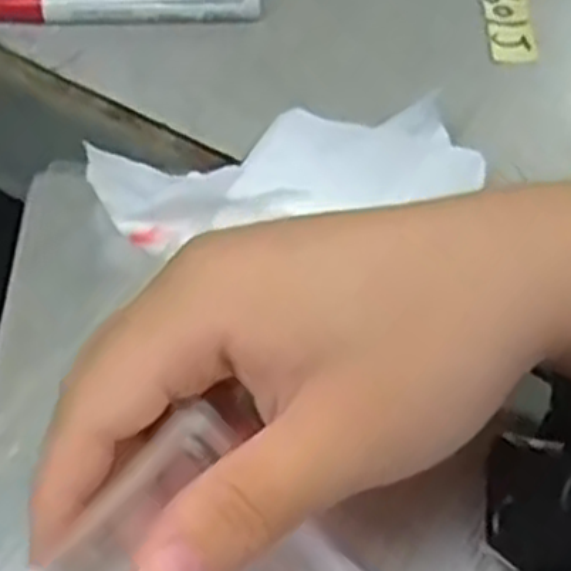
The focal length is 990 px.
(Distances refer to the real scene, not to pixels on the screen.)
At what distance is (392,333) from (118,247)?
0.163m

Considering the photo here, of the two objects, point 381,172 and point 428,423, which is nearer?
point 428,423

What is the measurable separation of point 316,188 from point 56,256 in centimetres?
9.7

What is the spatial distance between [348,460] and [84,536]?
6.8 centimetres

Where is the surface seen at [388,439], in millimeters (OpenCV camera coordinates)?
(23, 34, 224)

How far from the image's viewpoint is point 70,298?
0.345 metres

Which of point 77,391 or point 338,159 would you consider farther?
point 338,159

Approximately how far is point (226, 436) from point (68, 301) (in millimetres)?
128

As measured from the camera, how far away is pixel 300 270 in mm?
222

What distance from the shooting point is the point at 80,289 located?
34.8 cm

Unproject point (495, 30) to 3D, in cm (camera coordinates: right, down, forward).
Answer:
(9.7, -11.8, 45.7)

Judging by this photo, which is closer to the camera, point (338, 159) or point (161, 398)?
point (161, 398)

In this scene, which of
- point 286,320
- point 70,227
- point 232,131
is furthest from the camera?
point 232,131

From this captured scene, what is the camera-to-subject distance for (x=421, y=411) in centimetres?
22.5

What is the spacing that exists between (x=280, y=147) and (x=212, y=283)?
0.158 meters

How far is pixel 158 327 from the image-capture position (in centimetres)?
22.4

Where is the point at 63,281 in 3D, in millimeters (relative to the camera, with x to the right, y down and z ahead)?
(-78, -1, 349)

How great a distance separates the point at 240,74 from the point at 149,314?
0.769ft

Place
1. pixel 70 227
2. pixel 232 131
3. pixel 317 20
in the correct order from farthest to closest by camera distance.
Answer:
pixel 317 20
pixel 232 131
pixel 70 227

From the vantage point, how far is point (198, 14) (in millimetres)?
450

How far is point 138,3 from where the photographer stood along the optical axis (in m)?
0.447

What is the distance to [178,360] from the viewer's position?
0.737 ft

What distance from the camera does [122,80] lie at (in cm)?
43.1
